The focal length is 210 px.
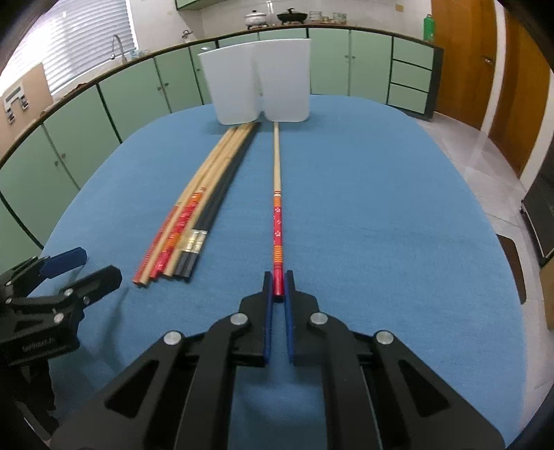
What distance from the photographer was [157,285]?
13.4 cm

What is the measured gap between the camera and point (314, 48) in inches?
52.94

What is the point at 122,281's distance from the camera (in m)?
0.137

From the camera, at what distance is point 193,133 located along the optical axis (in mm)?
290

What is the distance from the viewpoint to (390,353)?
5.4cm

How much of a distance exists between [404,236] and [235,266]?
12.7cm

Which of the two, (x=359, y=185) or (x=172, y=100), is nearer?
(x=359, y=185)

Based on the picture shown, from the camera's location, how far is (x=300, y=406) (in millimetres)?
82

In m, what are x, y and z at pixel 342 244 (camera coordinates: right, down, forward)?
(0.045, 0.013, 0.144)

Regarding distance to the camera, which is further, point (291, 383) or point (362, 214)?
point (362, 214)

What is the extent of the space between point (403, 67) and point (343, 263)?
78.08 inches

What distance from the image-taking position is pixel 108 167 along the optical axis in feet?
0.915

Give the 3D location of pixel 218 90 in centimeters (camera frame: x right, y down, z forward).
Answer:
(-8.3, -19.0, 24.5)

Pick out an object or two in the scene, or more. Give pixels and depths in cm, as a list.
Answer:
- single long chopstick (276,194): 17.6 cm
- white two-part holder (284,82): 22.8 cm
- blue tablecloth (381,207): 16.2 cm

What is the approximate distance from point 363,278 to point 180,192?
183 millimetres

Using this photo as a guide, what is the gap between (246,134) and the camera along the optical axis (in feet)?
0.841

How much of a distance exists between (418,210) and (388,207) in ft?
0.100

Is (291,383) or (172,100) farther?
(172,100)
